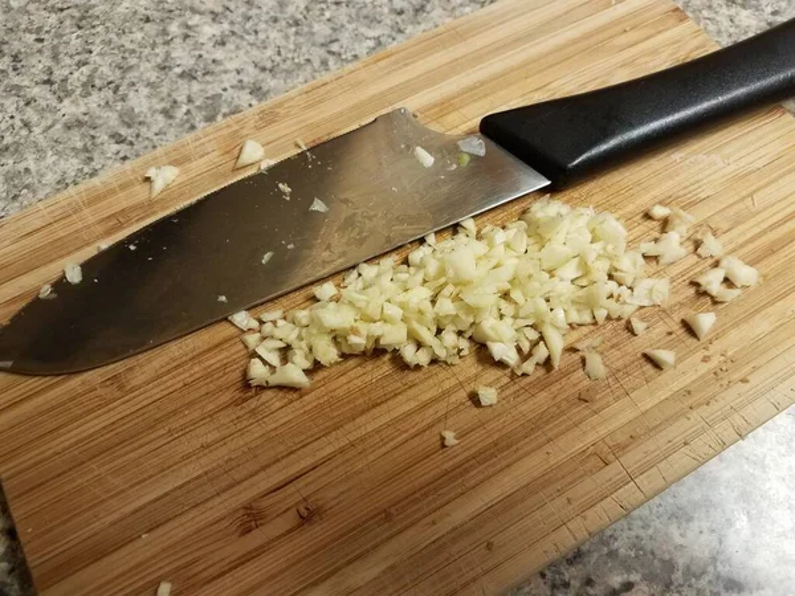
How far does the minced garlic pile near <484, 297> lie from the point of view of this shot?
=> About 10.4 in
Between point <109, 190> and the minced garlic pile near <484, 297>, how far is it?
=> About 4.1 in
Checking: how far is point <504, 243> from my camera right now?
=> About 10.8 in
